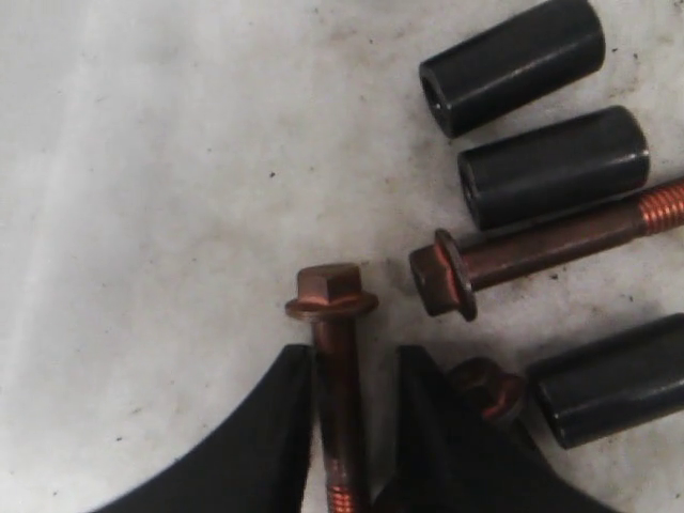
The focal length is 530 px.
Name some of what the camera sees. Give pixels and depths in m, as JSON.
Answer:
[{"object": "bolt", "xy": [335, 352], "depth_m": 0.114}]

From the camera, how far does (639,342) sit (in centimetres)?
10.7

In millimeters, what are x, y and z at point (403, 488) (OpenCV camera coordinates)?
(12, 51, 107)

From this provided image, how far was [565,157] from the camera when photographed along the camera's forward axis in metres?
0.10

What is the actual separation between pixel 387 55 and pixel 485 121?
0.095 ft

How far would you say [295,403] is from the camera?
92mm

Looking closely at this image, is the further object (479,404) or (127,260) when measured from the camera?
(127,260)

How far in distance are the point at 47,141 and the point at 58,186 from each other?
1.1 centimetres

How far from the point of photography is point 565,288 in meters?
0.12

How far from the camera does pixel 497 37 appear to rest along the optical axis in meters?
0.11

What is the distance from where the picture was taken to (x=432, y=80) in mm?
109

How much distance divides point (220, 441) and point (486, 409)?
0.06m

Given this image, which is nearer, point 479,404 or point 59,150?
point 479,404

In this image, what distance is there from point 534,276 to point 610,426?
0.110ft

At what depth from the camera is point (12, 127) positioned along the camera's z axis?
133 mm

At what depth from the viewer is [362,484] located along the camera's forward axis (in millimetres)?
116

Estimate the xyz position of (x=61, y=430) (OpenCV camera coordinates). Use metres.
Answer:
(-0.070, 0.049, 0.132)
